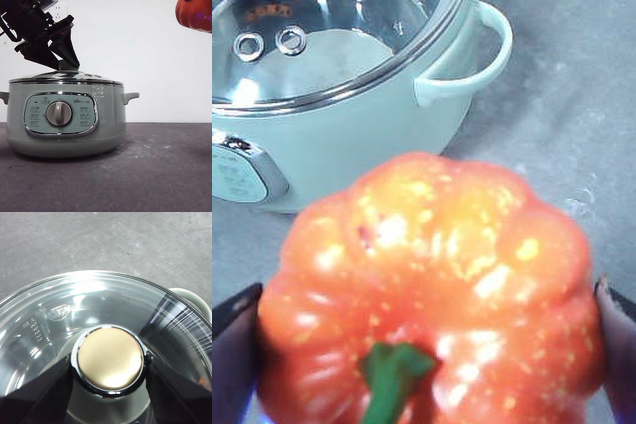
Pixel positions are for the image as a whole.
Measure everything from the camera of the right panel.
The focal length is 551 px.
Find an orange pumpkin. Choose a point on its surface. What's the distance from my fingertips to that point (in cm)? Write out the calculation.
Where the fingertips would meet: at (429, 298), depth ≈ 13.4 cm
Orange pumpkin: at (433, 305), depth ≈ 10.2 cm
Forward = object depth - fingertip depth = 10.2 - 13.4 = -3.2 cm
Right of the fingertips ≈ 0.1 cm
Down from the fingertips ≈ -0.5 cm
Distance = √(forward² + right² + down²) = √((-3.2)² + 0.1² + (-0.5)²) = 3.2 cm
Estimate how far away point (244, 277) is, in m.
0.392
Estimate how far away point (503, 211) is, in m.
0.108
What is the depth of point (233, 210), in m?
0.418
